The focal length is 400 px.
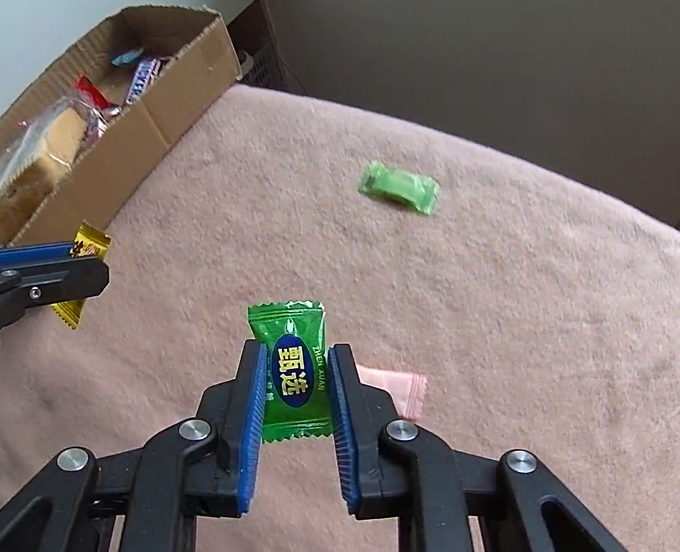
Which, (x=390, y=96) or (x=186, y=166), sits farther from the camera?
(x=390, y=96)

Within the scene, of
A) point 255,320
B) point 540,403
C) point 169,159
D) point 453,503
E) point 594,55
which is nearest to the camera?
point 453,503

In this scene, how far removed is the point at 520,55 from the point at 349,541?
0.695m

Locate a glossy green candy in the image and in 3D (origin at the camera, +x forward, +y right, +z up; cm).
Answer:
[291,370], at (11.7, -1.4, -2.8)

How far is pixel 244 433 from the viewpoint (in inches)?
2.96

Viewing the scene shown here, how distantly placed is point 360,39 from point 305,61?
6.30 inches

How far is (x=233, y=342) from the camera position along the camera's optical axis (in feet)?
0.706

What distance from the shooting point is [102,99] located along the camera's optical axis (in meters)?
0.292

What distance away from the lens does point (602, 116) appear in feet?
1.851

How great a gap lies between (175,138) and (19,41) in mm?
263

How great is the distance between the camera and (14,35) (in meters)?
0.260

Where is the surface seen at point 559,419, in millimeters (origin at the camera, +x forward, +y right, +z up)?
(181, 120, -77)

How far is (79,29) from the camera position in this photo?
336 mm

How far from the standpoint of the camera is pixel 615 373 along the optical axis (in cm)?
18.5

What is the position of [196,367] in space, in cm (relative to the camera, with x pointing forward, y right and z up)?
(21.1, -8.0, -5.3)

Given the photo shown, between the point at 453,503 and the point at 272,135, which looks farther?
the point at 272,135

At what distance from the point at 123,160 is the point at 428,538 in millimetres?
278

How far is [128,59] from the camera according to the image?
30.5 centimetres
